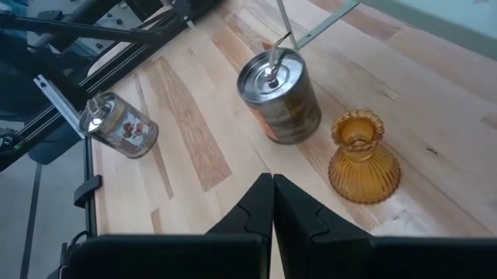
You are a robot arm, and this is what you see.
* **the amber holder located at (x=363, y=158) breadth:** 6.1 cm
